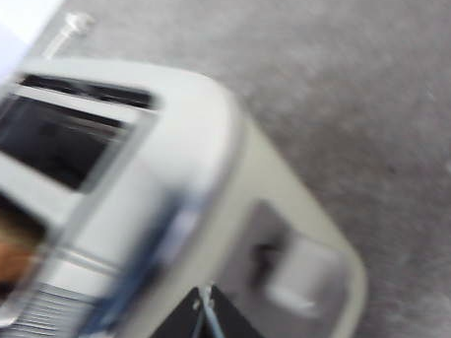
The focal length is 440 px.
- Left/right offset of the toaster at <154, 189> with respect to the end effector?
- Left 1.9 centimeters.
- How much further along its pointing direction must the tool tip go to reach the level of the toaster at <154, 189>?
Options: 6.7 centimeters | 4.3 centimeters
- 4.3 centimeters
